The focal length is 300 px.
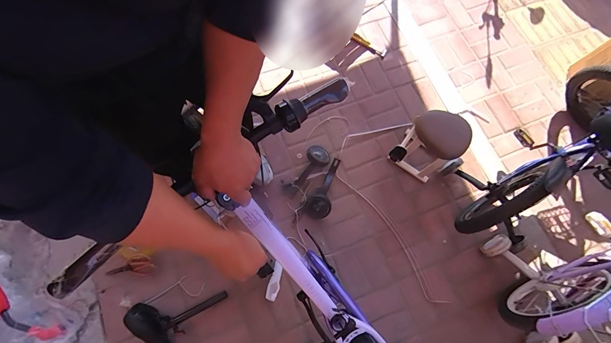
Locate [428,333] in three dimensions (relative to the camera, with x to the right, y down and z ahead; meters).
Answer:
(0.475, 0.628, 1.146)

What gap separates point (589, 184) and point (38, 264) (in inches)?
96.57

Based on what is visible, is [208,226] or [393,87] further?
[393,87]

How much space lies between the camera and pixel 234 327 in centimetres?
112.4

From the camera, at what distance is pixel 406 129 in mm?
1401

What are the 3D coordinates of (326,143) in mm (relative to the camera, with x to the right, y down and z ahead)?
(95, -131, 1367)

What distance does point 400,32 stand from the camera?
161.3 centimetres

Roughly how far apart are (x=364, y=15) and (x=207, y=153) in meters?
1.598

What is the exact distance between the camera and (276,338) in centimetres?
111.7

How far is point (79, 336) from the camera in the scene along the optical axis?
107.6 cm

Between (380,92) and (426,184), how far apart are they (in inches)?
20.18

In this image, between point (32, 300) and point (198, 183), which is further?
point (32, 300)

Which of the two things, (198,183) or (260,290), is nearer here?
(198,183)

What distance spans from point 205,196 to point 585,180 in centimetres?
179.0

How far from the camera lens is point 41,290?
111.6 cm

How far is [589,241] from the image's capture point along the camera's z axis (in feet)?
4.076

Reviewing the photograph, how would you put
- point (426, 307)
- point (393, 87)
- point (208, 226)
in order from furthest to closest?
point (393, 87)
point (426, 307)
point (208, 226)

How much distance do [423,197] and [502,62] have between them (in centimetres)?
90.4

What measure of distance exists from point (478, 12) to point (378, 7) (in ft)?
1.899

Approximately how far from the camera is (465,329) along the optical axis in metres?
1.129

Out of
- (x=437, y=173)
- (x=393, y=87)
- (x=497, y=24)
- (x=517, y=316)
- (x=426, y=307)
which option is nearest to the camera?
(x=517, y=316)

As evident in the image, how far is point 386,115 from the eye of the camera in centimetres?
143.5

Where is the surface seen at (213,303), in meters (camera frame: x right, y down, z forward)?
(-0.357, 0.511, 1.147)
